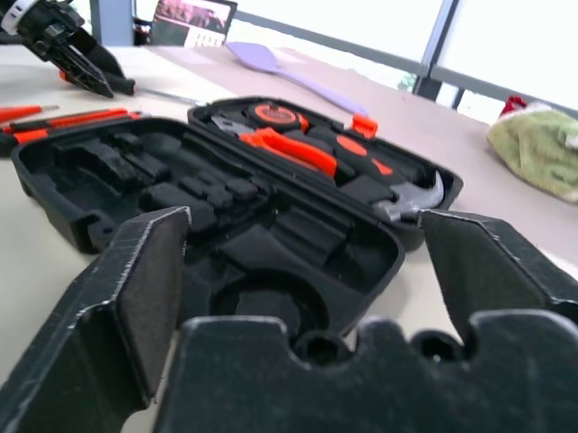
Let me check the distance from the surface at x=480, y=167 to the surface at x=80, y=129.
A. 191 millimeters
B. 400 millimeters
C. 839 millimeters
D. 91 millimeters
B. 400 millimeters
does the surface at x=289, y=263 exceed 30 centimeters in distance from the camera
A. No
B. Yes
A. No
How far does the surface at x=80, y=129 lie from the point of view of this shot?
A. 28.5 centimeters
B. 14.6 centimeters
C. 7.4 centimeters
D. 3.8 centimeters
A. 28.5 centimeters
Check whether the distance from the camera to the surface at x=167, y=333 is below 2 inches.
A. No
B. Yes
A. No
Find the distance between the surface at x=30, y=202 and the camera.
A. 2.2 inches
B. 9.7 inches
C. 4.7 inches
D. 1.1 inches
B. 9.7 inches
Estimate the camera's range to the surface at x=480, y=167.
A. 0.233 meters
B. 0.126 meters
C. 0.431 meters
C. 0.431 meters
